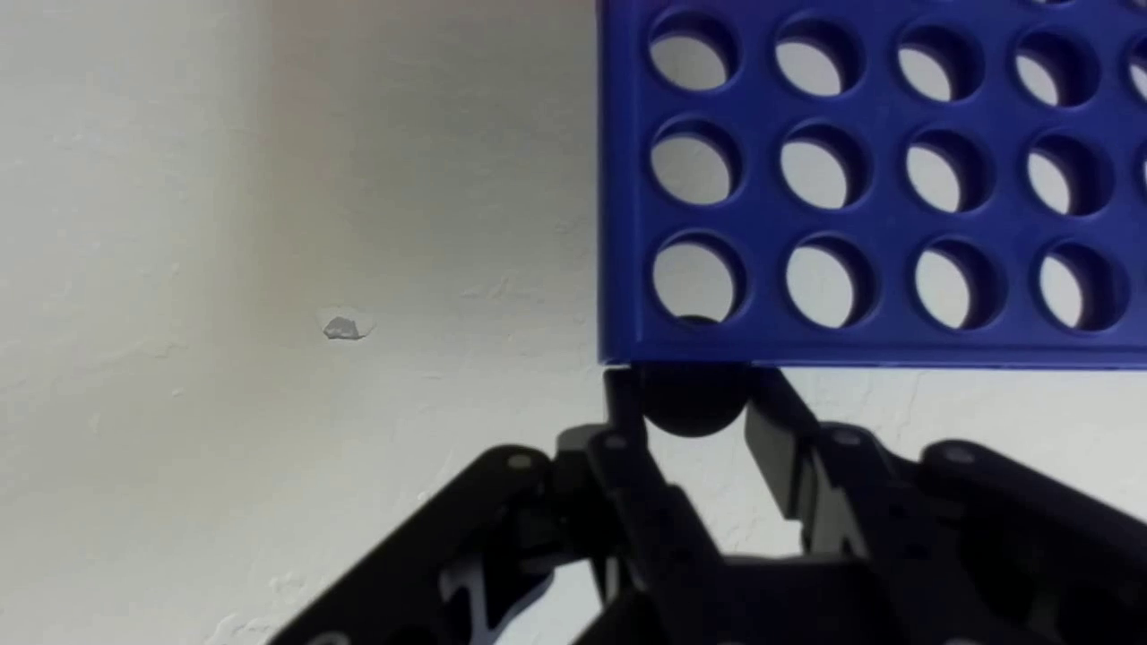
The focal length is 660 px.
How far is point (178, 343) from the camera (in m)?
0.225
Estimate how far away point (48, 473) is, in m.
0.211
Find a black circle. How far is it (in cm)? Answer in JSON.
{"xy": [694, 414], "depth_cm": 16.7}
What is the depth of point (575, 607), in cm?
26.0
